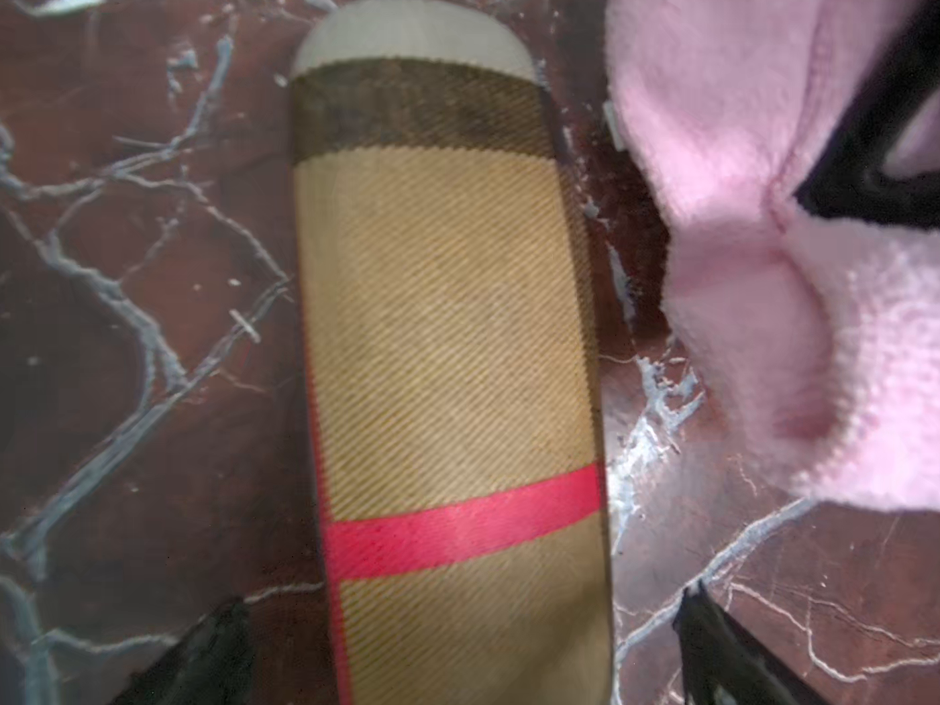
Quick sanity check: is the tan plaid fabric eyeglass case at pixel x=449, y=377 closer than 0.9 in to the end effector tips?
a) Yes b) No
b
